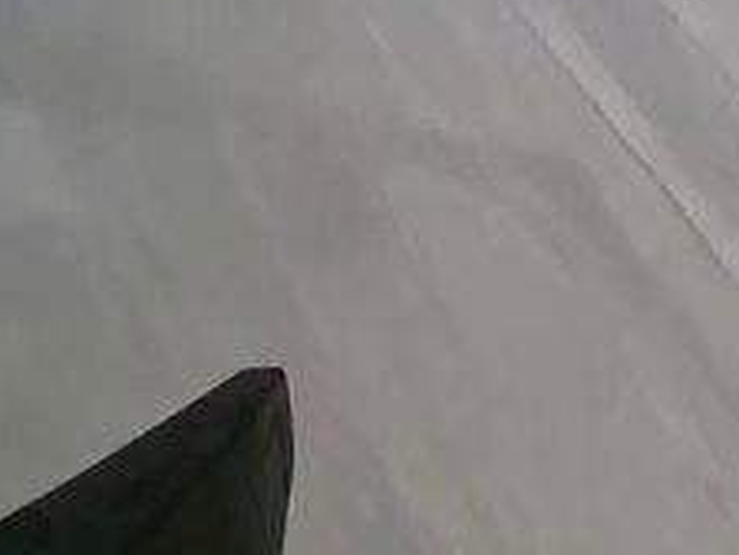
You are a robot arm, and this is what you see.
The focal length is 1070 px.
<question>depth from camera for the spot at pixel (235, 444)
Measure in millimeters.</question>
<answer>Along the camera's viewing axis, the spot at pixel (235, 444) is 88 mm out.</answer>
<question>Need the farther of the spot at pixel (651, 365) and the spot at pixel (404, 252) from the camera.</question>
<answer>As for the spot at pixel (651, 365) and the spot at pixel (404, 252), the farther away is the spot at pixel (404, 252).</answer>
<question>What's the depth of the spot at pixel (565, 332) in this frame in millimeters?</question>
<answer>Judging by eye, the spot at pixel (565, 332) is 227 mm from the camera.</answer>
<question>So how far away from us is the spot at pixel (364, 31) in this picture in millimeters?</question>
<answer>The spot at pixel (364, 31) is at a depth of 264 mm.</answer>
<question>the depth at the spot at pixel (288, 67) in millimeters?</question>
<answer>The range from the camera to the spot at pixel (288, 67) is 280 mm.</answer>
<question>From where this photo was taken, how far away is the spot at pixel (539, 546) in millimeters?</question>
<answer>The spot at pixel (539, 546) sits 230 mm from the camera.</answer>
